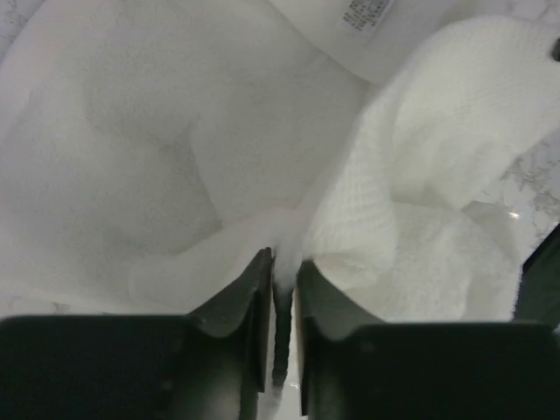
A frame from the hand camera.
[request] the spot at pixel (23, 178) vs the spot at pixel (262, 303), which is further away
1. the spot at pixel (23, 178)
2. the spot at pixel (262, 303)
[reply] 1
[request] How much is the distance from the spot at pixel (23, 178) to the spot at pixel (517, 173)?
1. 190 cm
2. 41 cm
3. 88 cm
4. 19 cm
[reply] 2
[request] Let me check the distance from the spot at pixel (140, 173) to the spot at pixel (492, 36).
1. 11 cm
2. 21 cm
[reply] 2
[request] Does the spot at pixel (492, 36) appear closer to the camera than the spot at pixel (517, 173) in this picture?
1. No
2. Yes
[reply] 2
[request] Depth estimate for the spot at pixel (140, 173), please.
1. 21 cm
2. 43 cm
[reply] 1
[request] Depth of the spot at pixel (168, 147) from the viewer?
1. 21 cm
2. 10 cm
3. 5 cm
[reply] 1
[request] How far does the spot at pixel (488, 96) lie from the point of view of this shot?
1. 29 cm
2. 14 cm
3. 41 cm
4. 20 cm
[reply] 4
